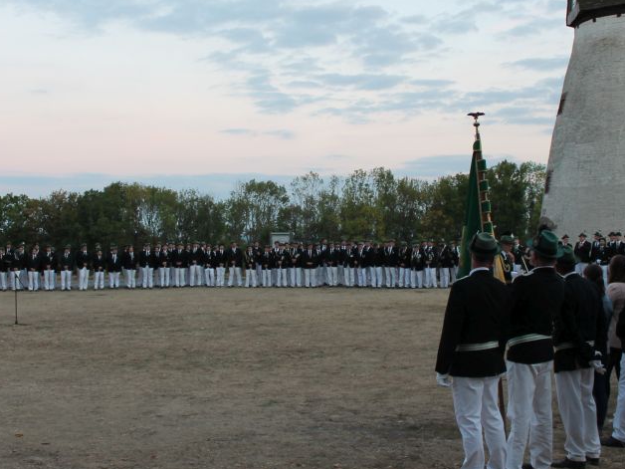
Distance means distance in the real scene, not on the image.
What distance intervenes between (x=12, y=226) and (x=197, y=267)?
48037 mm

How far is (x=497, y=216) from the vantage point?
67.4 metres

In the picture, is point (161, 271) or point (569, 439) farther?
point (161, 271)

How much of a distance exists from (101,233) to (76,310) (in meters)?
51.7

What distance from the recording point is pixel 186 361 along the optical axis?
1356 centimetres

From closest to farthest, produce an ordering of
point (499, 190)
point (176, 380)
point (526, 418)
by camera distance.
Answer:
point (526, 418), point (176, 380), point (499, 190)

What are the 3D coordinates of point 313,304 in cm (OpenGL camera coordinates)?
(5, -204, -2468)

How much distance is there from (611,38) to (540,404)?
28.4 m

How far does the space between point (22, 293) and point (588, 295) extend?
27.0 meters

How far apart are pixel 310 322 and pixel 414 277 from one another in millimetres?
14552

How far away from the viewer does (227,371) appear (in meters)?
12.6

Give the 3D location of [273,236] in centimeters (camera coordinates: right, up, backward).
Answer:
(-189, -9, -4021)

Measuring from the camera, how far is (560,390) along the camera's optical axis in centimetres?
777

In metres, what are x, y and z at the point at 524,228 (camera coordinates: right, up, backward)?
(18.12, 0.51, -70.91)

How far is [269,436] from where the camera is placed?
8659 millimetres

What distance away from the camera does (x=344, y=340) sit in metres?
16.0

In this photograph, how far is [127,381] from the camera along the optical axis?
1185 cm

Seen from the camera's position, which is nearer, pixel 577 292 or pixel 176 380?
pixel 577 292

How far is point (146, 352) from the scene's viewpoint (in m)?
14.6

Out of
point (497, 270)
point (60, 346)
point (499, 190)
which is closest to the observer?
point (497, 270)

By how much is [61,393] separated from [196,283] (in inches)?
968

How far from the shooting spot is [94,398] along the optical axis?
10658 millimetres

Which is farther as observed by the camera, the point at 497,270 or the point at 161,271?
the point at 161,271
